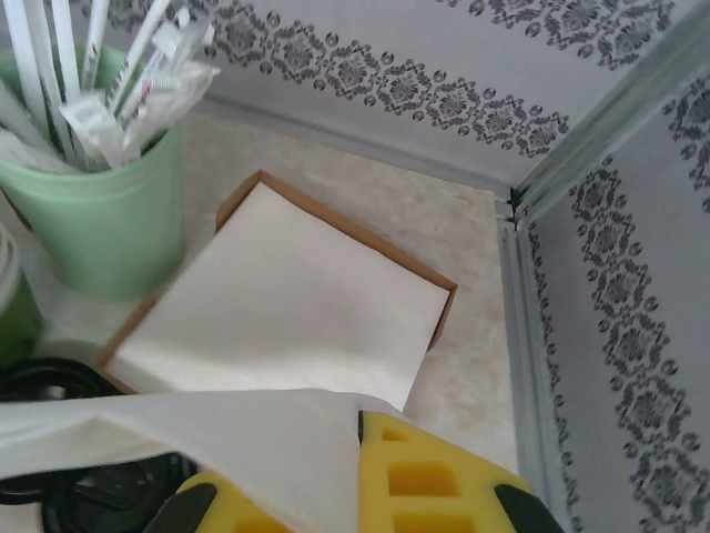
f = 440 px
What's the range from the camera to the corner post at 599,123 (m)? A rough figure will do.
0.48 metres.
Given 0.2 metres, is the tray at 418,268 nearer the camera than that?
No.
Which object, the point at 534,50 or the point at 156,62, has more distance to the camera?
The point at 534,50.
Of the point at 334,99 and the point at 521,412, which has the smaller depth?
The point at 521,412.
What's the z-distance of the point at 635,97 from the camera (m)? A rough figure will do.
0.44 metres.
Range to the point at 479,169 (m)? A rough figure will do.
0.57 metres.
